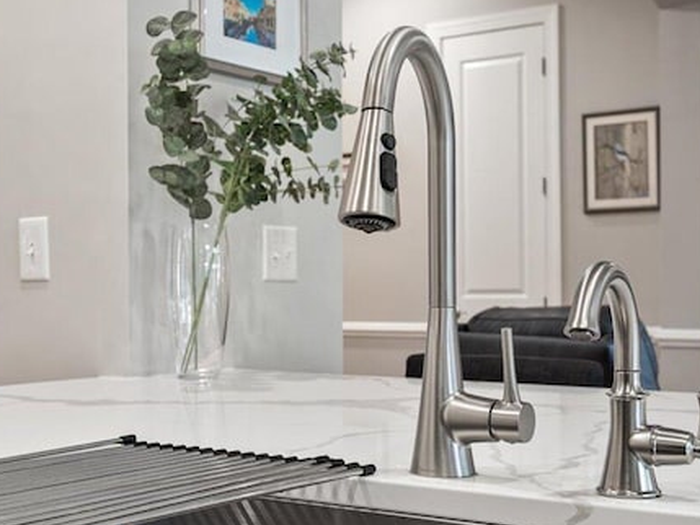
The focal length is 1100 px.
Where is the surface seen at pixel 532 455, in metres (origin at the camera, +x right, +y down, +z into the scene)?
(0.18, 0.19, 1.08)

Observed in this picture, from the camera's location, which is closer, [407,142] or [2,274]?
[2,274]

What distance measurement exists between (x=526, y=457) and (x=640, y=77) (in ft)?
15.7

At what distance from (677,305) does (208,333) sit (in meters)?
3.66

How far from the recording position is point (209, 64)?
6.79 ft

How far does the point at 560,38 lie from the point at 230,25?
155 inches

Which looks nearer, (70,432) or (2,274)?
(70,432)

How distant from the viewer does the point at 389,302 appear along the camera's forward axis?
6.25 meters

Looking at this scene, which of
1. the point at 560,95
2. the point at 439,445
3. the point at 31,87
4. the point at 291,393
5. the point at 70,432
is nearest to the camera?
the point at 439,445

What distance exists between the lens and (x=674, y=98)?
5.17 m

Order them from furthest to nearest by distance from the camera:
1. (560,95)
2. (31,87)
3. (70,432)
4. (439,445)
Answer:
(560,95) → (31,87) → (70,432) → (439,445)

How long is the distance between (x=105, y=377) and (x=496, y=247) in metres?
4.23

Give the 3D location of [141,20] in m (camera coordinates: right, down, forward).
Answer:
(-0.37, -0.43, 1.94)

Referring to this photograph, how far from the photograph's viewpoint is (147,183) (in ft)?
6.32

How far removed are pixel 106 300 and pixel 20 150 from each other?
1.20ft

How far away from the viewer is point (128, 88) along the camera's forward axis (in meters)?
1.91

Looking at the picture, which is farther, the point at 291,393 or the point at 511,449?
the point at 291,393

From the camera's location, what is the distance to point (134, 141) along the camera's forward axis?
191cm

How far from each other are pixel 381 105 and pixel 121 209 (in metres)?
1.12

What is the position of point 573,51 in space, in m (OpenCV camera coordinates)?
(1.16, -1.09, 5.74)

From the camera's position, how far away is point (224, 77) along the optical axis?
2.14m

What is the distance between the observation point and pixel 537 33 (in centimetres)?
584

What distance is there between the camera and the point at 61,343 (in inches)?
77.6
